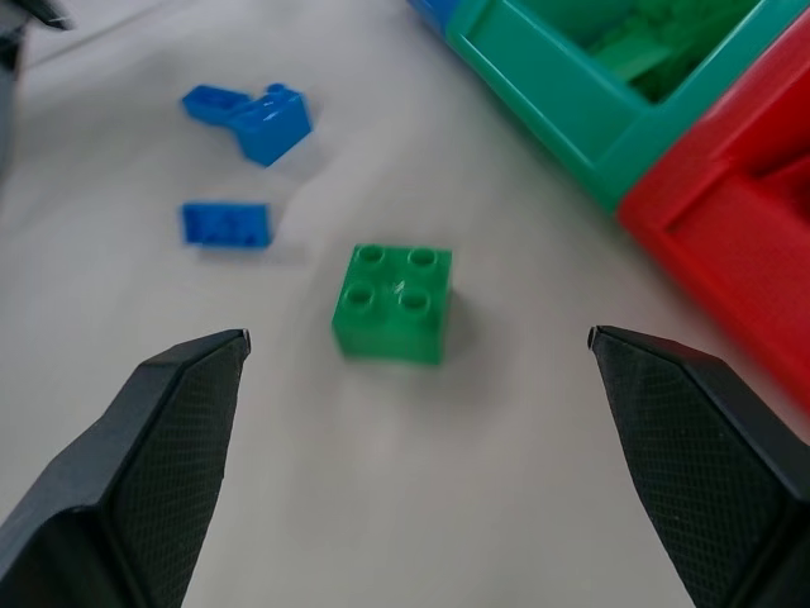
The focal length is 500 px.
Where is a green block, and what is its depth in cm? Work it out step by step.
Position in the image: (394, 300)
Edges: (386, 359), (396, 246)
Size in the image = √((396 - 386)² + (359 - 246)²) = 113 px
Actual size ≈ 3.4 cm
Distance = focal length × actual size / size in the image = 500 × 3.4 / 113 = 15.0 cm
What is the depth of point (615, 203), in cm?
14.0
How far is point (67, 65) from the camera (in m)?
0.275
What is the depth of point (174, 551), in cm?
6.7
